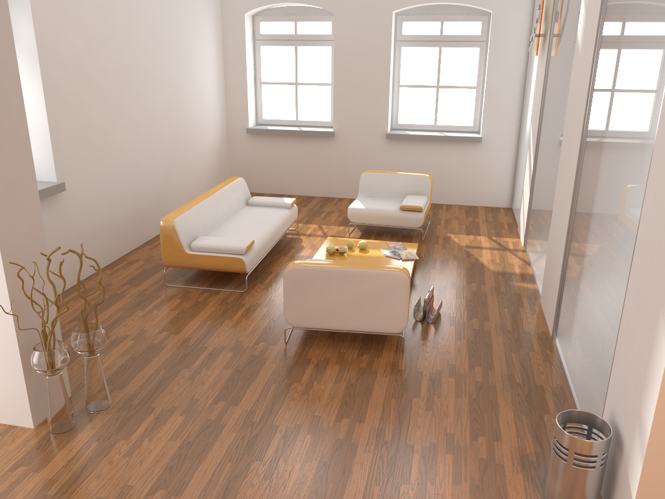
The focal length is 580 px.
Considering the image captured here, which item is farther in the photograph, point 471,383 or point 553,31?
point 553,31

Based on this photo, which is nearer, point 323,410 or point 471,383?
point 323,410

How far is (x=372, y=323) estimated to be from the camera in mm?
4186

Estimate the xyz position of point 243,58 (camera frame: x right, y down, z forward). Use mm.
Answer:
(-1292, -2787, 8393)

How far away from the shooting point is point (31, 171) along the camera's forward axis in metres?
3.20

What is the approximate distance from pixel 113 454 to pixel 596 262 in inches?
117

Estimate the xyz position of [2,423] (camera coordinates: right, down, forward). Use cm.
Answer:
(-196, 104, 342)

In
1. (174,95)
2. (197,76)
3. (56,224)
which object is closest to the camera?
(56,224)

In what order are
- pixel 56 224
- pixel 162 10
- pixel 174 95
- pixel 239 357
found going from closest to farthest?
1. pixel 239 357
2. pixel 56 224
3. pixel 162 10
4. pixel 174 95

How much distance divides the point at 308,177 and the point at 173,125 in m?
2.36

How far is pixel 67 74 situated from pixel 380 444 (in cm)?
417

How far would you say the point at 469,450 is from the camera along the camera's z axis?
3.23 m

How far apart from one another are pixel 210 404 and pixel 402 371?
1.32 metres

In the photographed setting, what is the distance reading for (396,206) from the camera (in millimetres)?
6907

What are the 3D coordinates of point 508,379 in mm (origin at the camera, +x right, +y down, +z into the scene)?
(1204, 889, 3932)

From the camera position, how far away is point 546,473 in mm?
3056

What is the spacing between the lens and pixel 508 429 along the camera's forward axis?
3.42m

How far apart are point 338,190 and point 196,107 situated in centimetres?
238

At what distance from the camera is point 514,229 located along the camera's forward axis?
729 cm

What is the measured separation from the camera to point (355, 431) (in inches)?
133

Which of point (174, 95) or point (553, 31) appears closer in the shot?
point (553, 31)

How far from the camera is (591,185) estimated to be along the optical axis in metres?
3.68

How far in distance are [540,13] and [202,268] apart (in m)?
4.34
